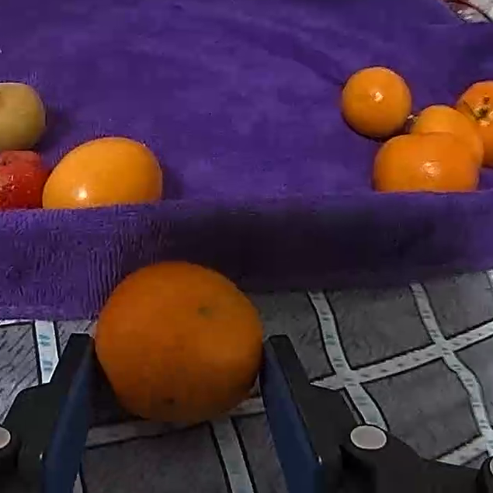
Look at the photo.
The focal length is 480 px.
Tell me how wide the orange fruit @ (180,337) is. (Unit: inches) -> That'd be about 1.5 inches.
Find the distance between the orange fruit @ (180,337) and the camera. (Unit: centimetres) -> About 10.1 centimetres from the camera.
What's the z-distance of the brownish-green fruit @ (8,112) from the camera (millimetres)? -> Somewhere near 149 millimetres.
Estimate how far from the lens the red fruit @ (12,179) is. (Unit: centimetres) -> Its depth is about 13.3 centimetres.
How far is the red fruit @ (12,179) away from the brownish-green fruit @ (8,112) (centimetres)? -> About 3.1 centimetres.
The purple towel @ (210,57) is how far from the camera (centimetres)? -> Roughly 22.5 centimetres.
